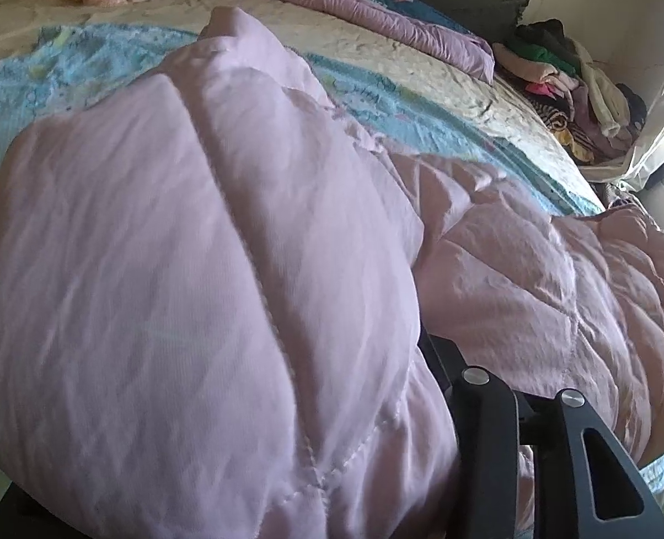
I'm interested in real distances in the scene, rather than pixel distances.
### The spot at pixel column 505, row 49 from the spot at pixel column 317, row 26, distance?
Roughly 140.0cm

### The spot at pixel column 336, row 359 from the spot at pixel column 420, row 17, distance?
Roughly 137.9cm

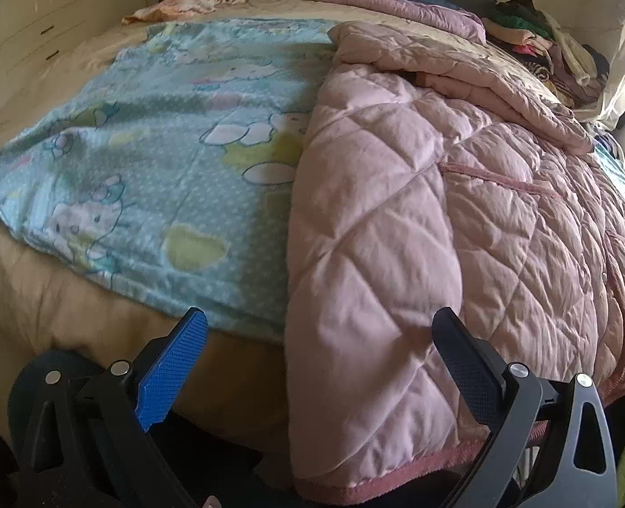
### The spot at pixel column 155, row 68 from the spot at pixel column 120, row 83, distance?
Roughly 5.8cm

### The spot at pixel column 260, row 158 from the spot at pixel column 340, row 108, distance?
Roughly 6.9cm

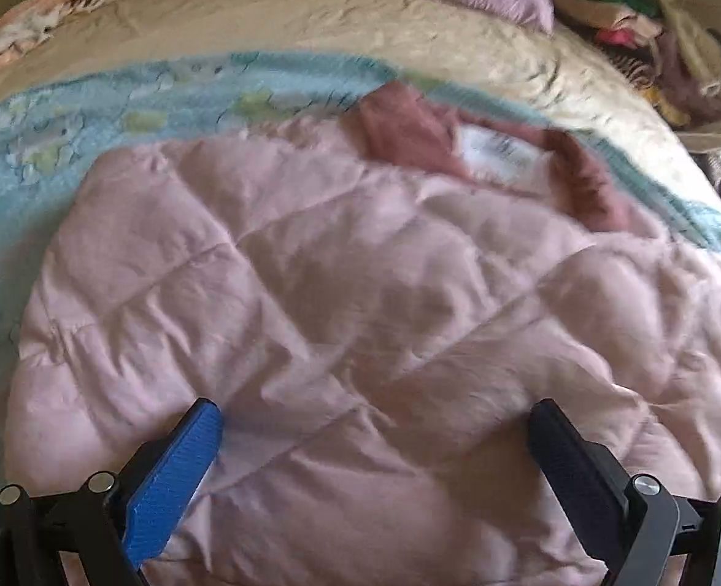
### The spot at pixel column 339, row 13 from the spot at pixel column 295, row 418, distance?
Roughly 65.0cm

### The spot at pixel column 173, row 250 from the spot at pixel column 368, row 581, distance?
Roughly 12.2cm

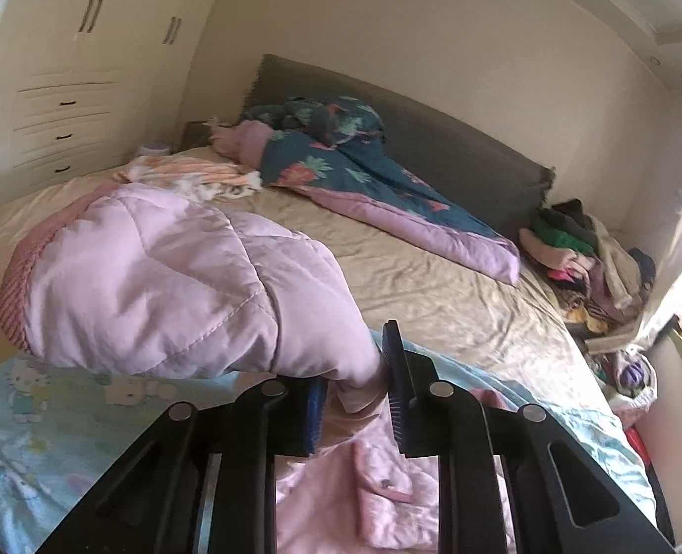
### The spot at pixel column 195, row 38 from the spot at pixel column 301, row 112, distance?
Roughly 154.6cm

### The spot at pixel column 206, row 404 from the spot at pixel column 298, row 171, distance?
Roughly 99.4cm

